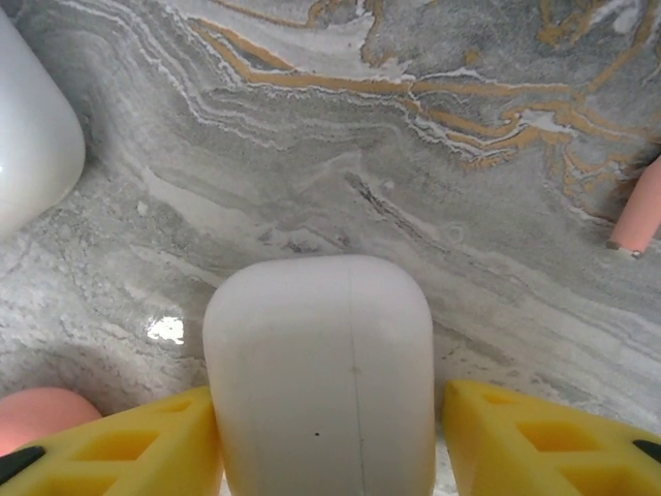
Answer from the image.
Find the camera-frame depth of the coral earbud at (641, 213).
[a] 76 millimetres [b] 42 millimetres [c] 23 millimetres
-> a
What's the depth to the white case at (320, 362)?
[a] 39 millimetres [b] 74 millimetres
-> b
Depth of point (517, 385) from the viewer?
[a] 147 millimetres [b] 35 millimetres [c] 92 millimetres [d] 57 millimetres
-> c
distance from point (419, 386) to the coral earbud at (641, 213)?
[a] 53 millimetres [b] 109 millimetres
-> a
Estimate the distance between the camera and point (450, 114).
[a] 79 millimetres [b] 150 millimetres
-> a
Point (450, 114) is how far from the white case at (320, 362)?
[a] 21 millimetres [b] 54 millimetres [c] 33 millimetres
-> b
